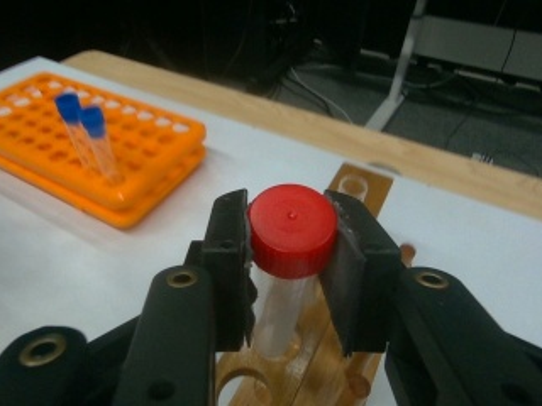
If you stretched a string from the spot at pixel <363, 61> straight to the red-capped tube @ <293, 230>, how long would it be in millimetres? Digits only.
2156
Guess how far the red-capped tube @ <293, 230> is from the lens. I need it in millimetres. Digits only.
83
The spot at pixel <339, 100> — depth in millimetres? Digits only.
1744
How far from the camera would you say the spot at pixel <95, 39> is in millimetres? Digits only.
1449
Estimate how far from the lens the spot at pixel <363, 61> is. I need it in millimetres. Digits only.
2033
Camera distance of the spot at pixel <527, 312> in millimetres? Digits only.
278
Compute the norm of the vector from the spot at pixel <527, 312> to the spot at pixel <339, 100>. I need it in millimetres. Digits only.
1575
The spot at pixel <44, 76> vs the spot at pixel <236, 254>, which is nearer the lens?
spot at pixel <236, 254>
